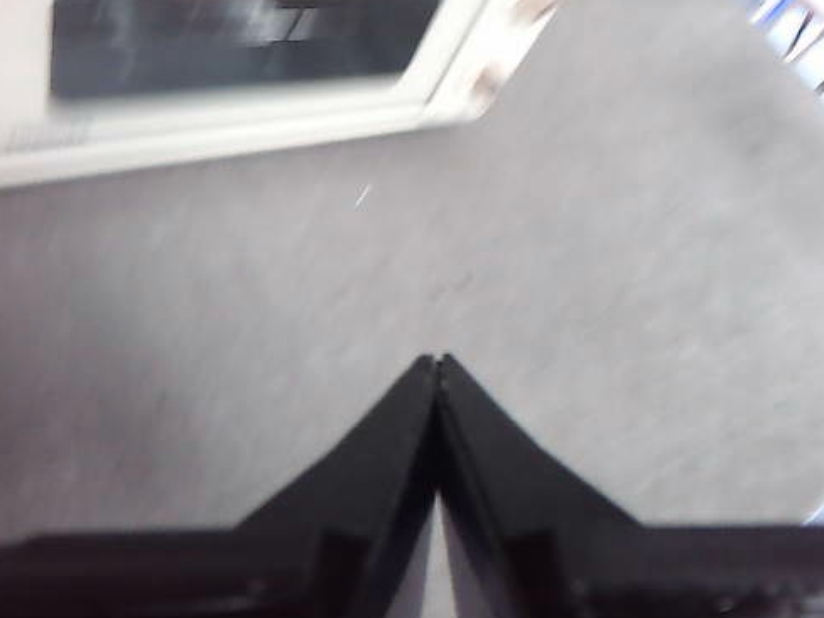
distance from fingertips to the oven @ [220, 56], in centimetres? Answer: Roughly 35.3 centimetres.
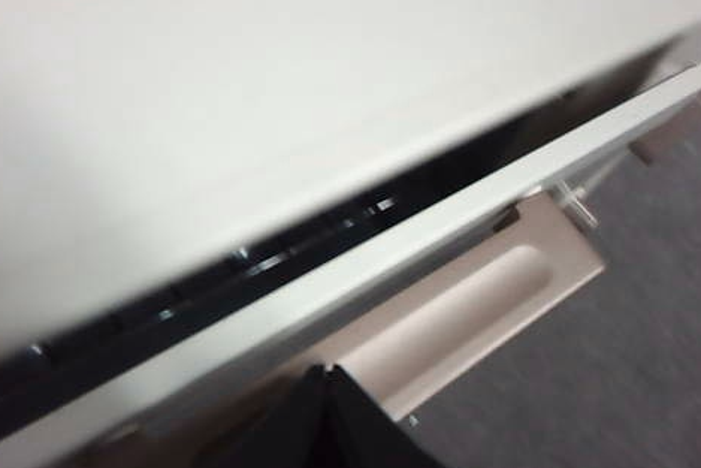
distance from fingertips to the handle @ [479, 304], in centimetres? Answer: Roughly 5.2 centimetres.
